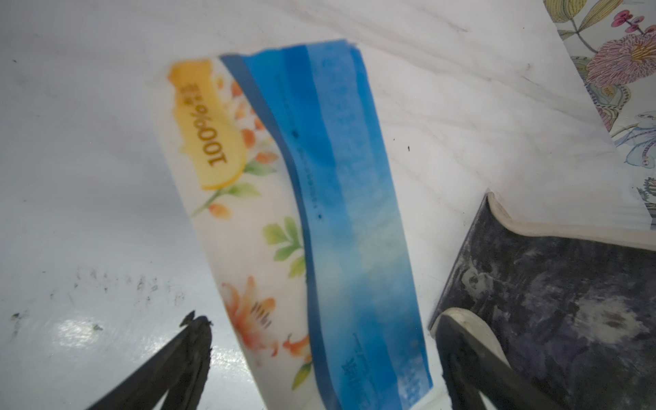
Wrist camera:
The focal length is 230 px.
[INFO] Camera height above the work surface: 155 millimetres
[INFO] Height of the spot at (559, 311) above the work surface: 80 millimetres
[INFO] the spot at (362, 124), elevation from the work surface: 91 millimetres
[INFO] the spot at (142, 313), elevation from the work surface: 0 millimetres
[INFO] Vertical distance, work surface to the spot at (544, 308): 71 millimetres
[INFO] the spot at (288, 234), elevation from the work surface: 90 millimetres
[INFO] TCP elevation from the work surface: 73 millimetres
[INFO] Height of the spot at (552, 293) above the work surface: 72 millimetres
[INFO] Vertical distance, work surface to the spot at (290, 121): 91 millimetres
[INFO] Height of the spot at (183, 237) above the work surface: 0 millimetres
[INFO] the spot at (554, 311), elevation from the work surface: 77 millimetres
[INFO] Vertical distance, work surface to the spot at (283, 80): 92 millimetres
